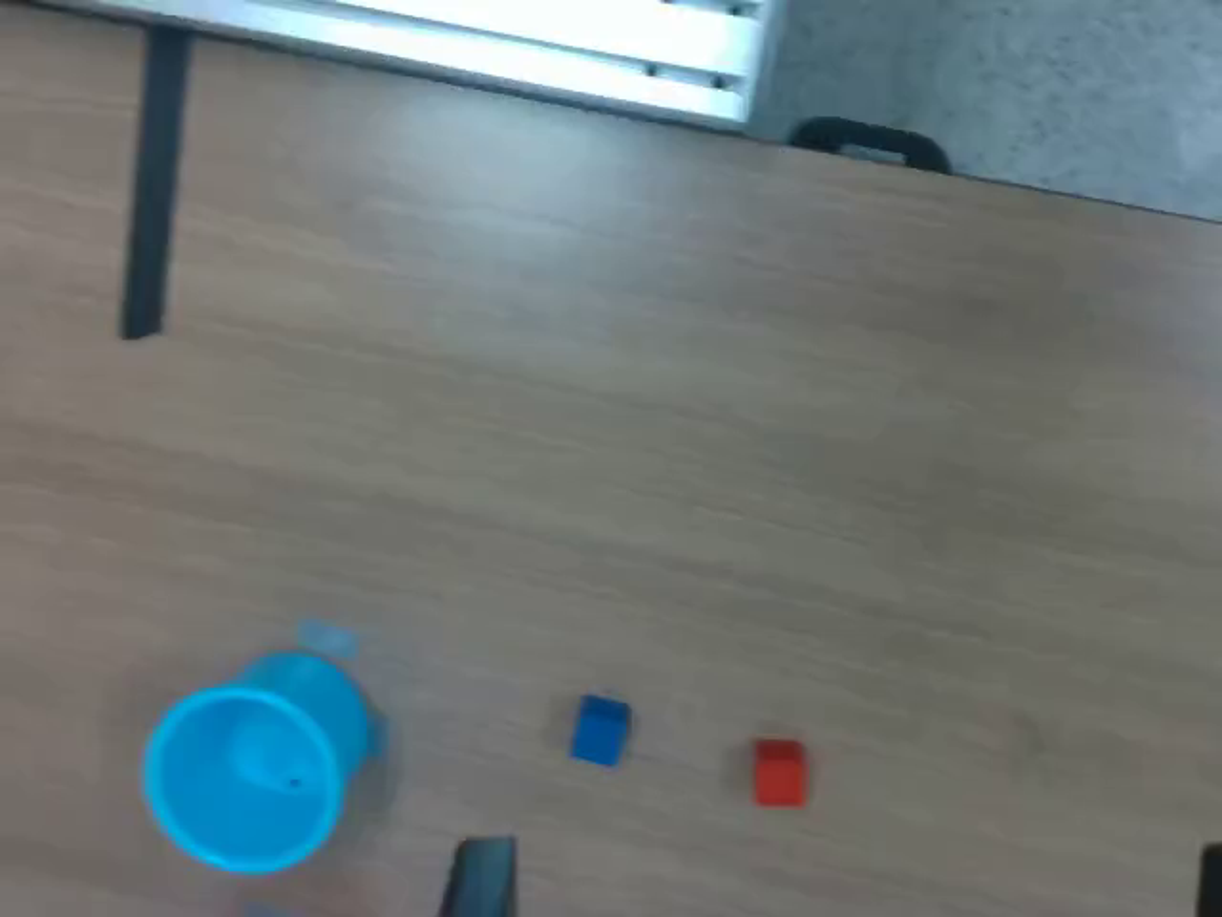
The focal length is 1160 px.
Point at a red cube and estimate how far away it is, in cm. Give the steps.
Position in the image: (778, 755)
Endpoints: (780, 740), (780, 807)
Span in pixels = 807 - 740 = 67 px
Physical span ≈ 3.5 cm
Distance = focal length × physical span / span in pixels = 1160 × 3.5 / 67 = 60.6 cm
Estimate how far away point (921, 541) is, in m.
0.59
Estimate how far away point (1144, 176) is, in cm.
121.6
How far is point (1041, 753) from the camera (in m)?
0.61
